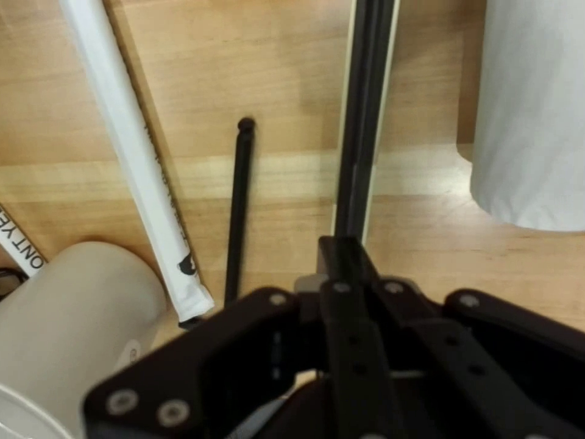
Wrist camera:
How far off is the beige cylinder at [48, 330] from whoever took this picture? Answer in a sentence.
The beige cylinder at [48, 330] has a depth from the camera of 9.0 inches.
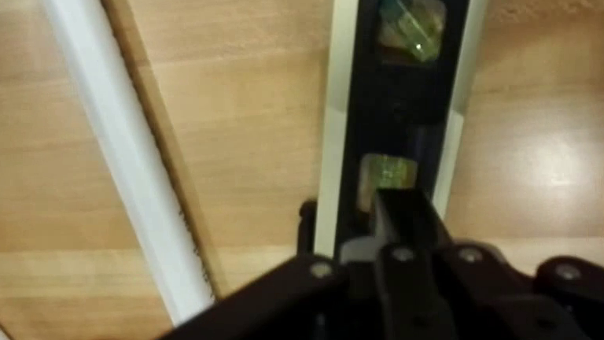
How far off is the black spirit level at [402, 96] from whoever took this picture? Answer in a sentence.
The black spirit level at [402, 96] has a depth from the camera of 6.4 inches.
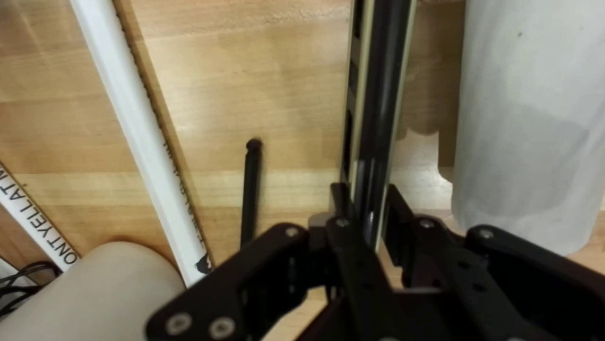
How far off is the white ruler-like strip at [142, 137] from whoever took this picture? Answer in a sentence.
The white ruler-like strip at [142, 137] has a depth from the camera of 7.9 inches.
